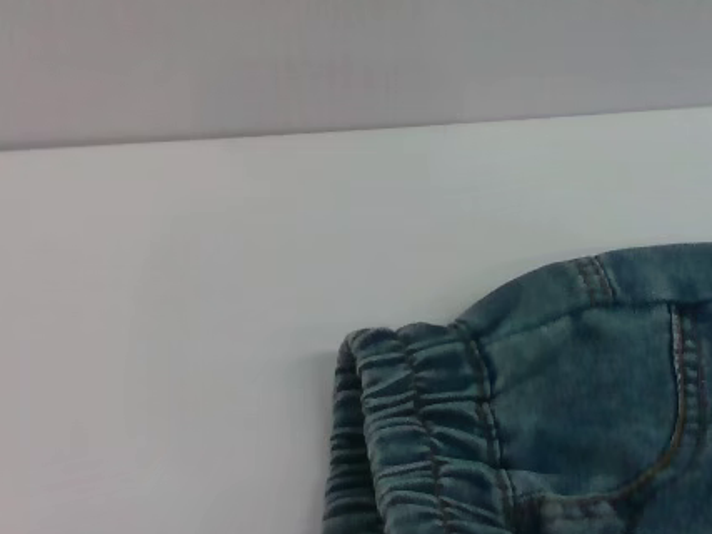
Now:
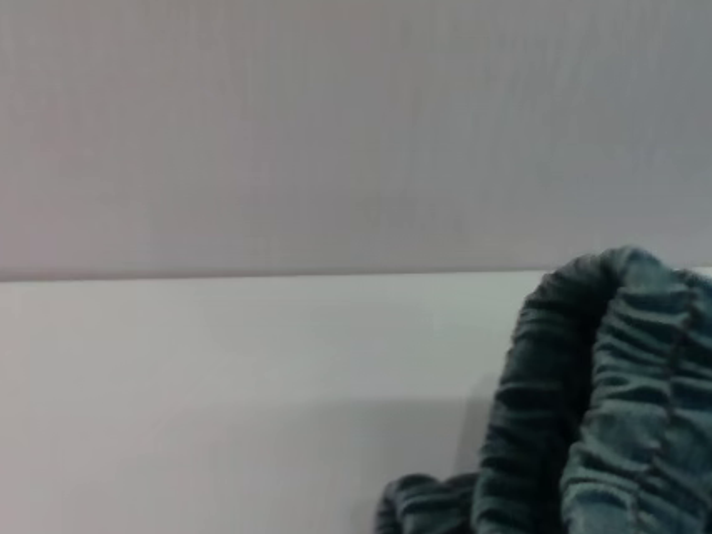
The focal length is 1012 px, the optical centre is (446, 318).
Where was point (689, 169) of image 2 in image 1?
[631, 10]
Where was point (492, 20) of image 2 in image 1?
out of view
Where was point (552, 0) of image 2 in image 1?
out of view
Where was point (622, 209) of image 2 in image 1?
[577, 48]
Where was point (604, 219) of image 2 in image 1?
[562, 57]
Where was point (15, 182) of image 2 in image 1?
[74, 47]
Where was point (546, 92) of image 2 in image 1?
out of view
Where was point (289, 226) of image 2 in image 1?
[298, 75]
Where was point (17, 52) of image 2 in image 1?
out of view
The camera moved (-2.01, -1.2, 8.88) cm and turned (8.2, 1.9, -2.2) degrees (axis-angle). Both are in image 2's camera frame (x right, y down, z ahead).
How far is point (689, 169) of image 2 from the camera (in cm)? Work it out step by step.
In image 1: (631, 10)
Lens distortion: small
With the camera's turn undone = (631, 10) rotated by (-8.2, -1.9, 2.2) degrees = (600, 170)
Disparity in x = 600 − 689 = -89 px
Pixels from centre = 600 − 446 = 154 px
Depth = (focal length × move right − pixels from centre × move ahead) ÷ disparity = (1012 × (-2.01) − 154 × 8.88) ÷ (-89) = (-2034.12 − 1367.52) ÷ (-89) = -3401.64 ÷ (-89) = 38.2 cm
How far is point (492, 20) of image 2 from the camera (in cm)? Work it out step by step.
In image 1: out of view, so can't triangulate
Depth by eye ≈ 32.2 cm
